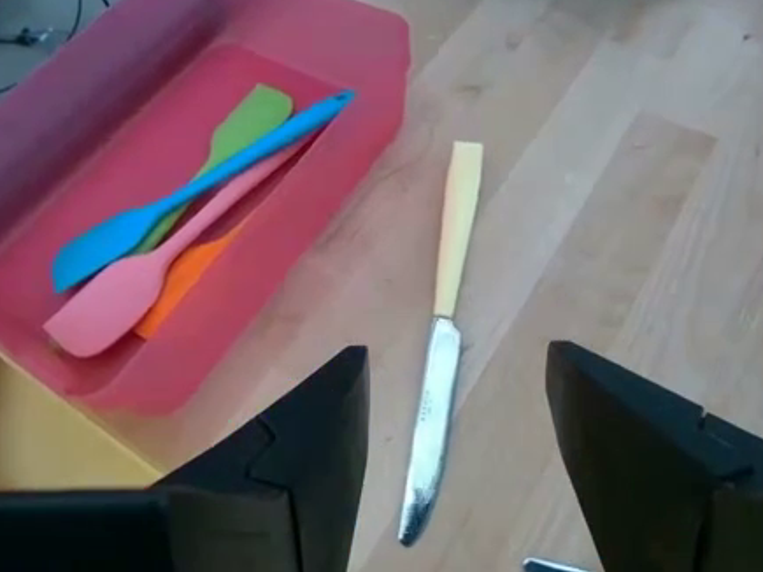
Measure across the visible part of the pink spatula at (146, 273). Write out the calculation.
True size ≈ 16.4 cm
Edges: (63, 348), (284, 151)
Size in pixels = √((284 - 63)² + (348 - 151)²) = 296 px
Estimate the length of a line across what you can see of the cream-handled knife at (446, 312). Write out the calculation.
True size ≈ 21.1 cm
Edges: (416, 537), (470, 142)
Size in pixels = √((470 - 416)² + (537 - 142)²) = 399 px
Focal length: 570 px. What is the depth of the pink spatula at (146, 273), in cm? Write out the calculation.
Depth = focal length · true size / size in pixels = 570 · 16.4 / 296 = 31.6 cm
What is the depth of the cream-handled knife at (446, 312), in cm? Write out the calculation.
Depth = focal length · true size / size in pixels = 570 · 21.1 / 399 = 30.1 cm
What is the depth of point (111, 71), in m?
0.366
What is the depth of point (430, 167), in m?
0.347
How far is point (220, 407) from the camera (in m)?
0.285
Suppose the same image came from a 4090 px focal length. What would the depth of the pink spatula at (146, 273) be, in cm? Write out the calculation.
Depth = focal length · true size / size in pixels = 4090 · 16.4 / 296 = 226.6 cm
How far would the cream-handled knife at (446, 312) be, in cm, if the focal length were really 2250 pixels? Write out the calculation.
Depth = focal length · true size / size in pixels = 2250 · 21.1 / 399 = 119.0 cm
